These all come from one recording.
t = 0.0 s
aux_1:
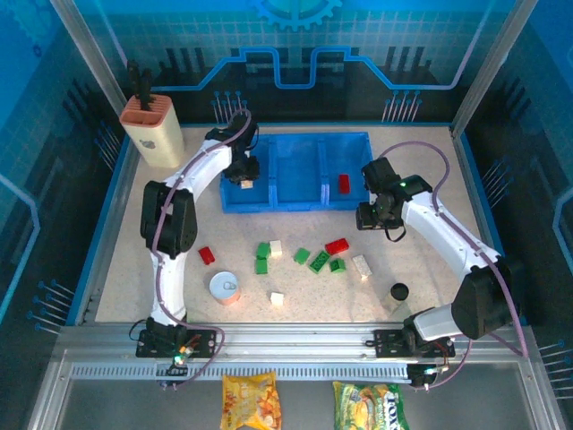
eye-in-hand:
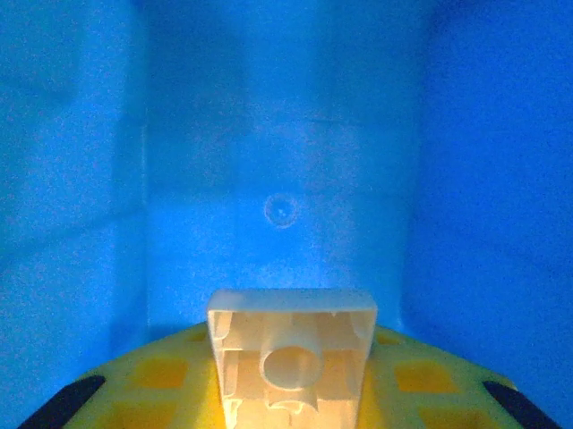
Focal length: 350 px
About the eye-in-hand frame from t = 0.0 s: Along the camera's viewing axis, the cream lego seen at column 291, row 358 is 6.8 centimetres out.
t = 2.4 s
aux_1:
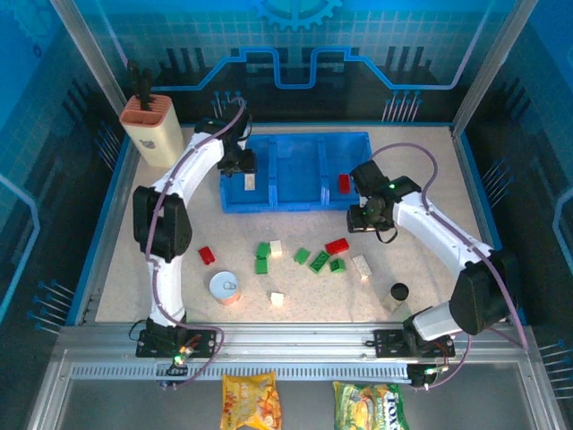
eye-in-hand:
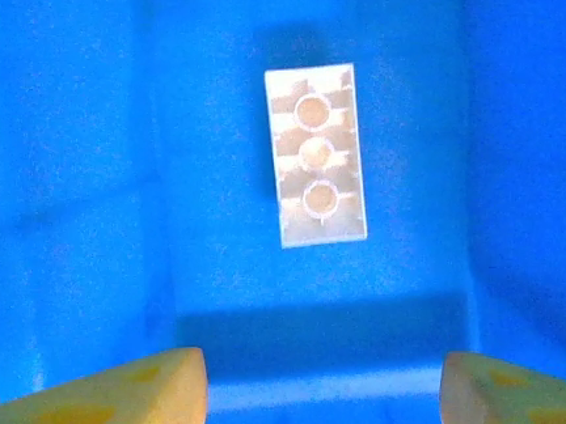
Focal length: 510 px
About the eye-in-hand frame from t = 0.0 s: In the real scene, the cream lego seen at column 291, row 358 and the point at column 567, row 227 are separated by 7.6 centimetres, point to point.
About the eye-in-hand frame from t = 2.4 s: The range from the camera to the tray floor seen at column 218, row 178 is 20.9 centimetres.
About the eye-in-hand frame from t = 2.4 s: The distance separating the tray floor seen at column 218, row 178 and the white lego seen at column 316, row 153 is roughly 4.5 centimetres.
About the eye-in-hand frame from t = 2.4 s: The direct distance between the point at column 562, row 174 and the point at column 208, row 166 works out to 13.0 centimetres.
